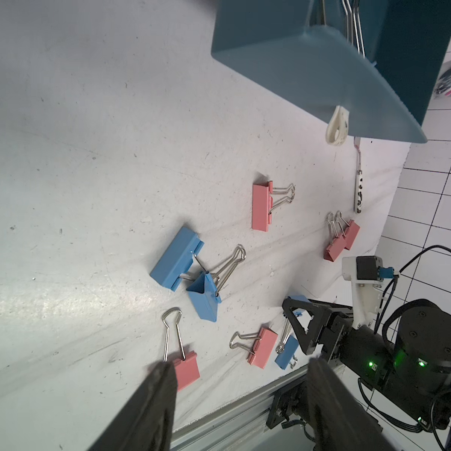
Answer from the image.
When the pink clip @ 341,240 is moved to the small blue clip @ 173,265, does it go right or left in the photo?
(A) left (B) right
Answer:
(A)
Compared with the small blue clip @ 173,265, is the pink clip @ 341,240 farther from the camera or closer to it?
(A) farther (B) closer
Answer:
(A)
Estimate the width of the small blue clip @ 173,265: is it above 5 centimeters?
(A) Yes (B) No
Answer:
(B)
